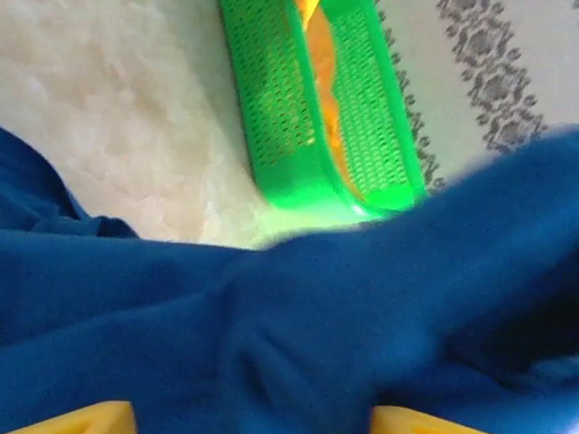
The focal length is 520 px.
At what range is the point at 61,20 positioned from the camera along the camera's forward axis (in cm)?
35.5

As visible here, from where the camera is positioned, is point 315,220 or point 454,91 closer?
point 315,220

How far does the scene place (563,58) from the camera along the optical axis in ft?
2.08

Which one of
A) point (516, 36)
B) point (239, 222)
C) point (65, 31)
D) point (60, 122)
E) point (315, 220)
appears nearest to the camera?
point (60, 122)

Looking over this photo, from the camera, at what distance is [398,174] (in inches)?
25.49

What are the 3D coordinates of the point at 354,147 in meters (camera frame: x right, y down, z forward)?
(0.080, -0.087, 0.667)

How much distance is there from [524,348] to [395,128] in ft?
1.88

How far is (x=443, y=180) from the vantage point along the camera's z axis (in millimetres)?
713

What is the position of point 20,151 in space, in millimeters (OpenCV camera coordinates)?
(-153, -38, 285)

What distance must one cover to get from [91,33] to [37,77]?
0.239 ft

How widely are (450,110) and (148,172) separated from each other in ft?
1.50

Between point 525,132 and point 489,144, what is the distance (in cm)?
4.2

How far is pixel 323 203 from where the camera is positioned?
464mm

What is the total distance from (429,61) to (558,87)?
15.6 centimetres

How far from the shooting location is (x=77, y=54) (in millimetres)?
359

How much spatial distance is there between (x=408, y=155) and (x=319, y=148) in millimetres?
246

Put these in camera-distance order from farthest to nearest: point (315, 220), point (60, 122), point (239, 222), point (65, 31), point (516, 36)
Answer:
point (516, 36) > point (315, 220) > point (239, 222) > point (65, 31) > point (60, 122)

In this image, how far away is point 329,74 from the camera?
0.64 meters

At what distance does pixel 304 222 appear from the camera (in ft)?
1.87

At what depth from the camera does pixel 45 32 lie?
1.115 feet

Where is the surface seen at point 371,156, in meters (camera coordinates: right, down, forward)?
(0.100, -0.075, 0.660)

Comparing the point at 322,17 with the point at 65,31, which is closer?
the point at 65,31

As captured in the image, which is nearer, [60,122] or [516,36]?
[60,122]
